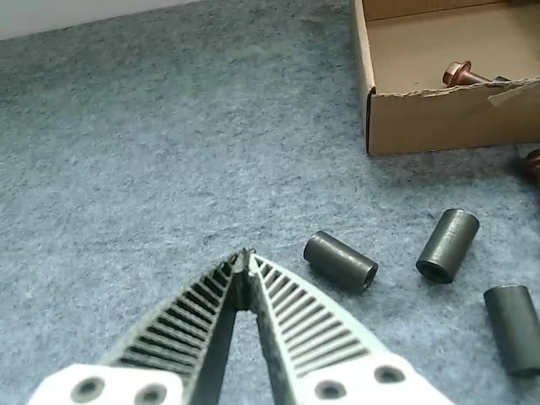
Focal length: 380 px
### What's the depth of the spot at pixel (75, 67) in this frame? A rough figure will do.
38 cm

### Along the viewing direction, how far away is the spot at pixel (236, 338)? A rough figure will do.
19 cm

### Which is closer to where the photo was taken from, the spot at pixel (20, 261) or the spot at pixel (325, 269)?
The spot at pixel (325, 269)

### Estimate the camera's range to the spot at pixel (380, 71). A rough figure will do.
28 cm

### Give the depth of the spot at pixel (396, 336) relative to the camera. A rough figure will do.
18 cm

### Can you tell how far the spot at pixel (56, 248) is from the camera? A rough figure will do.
25 cm

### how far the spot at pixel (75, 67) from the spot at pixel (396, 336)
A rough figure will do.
38 cm

